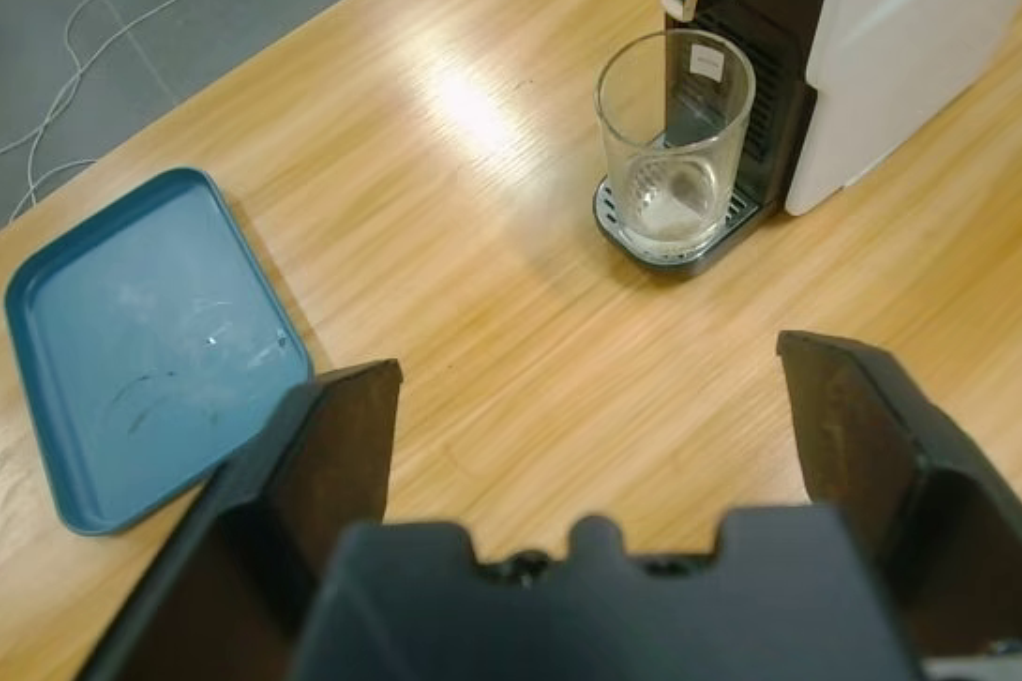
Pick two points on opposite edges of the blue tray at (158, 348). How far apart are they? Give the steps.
Real span ≈ 17.2 cm
Edges: (31, 412), (267, 282)
Span in pixels = sqrt((267 - 31)^2 + (412 - 282)^2) = 269 px
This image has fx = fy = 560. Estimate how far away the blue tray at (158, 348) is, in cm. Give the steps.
Depth = focal length * real span / span in pixels = 560 * 17.2 / 269 = 35.8 cm
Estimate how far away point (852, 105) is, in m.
0.276
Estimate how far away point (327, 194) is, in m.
0.397
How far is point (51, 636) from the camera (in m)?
0.308
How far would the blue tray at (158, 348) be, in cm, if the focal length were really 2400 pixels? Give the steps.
Depth = focal length * real span / span in pixels = 2400 * 17.2 / 269 = 153.5 cm
